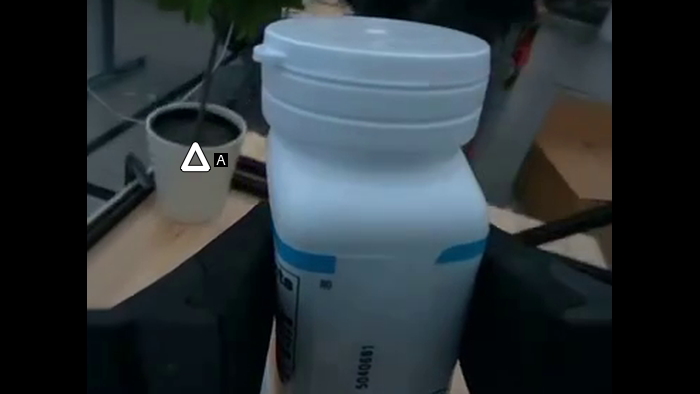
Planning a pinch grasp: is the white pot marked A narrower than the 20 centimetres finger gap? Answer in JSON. {"estimate": true}
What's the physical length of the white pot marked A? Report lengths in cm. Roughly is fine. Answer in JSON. {"estimate_cm": 17}
